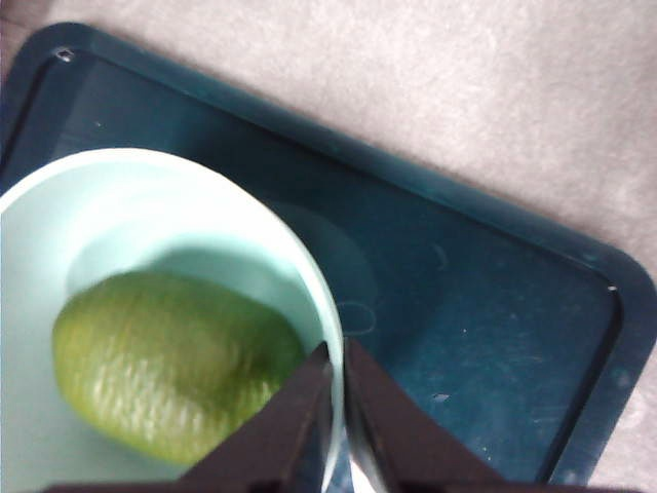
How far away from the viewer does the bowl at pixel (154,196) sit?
14.4 cm
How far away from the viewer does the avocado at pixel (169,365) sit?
13.0 cm
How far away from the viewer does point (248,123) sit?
18.3 cm
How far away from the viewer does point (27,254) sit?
13.9 cm
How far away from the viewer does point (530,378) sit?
16.6 cm
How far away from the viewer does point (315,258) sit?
17.9 cm
